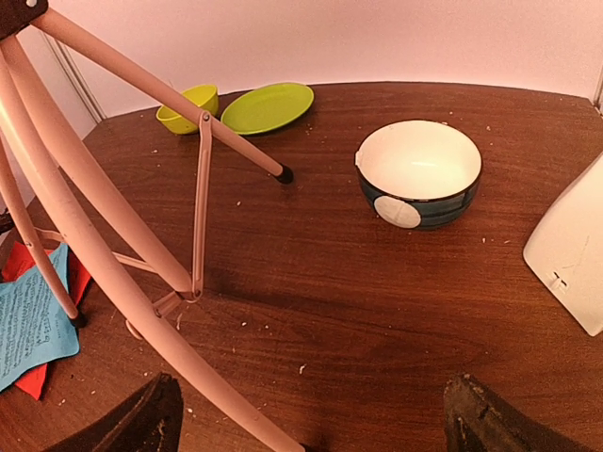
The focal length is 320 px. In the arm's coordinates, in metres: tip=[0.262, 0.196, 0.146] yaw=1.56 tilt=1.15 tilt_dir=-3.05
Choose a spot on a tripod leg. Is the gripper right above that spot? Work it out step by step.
Tripod leg: pixel (44, 178)
Going straight down, the gripper lands at: (354, 428)
Offset right in the image ≈ -0.087 m
Offset up in the image ≈ 0.054 m
Image right, in the arm's axes = (cos(yaw), sin(yaw)) = (cos(1.56), sin(1.56)) = (0.011, 1.000)
Image up, in the arm's axes = (-sin(yaw), cos(yaw)) = (-1.000, 0.011)
Move = offset right × image right + offset up × image up = -0.087 × (0.011, 1.000) + 0.054 × (-1.000, 0.011) = (-0.055, -0.086) m
Target = tip + move = (0.262, 0.196) + (-0.055, -0.086) = (0.207, 0.110) m
Length of the move = √((-0.055)² + (-0.086)²) = 0.102 m
Lined up (within 0.02 m)? 0.102 ≥ 0.02, so no
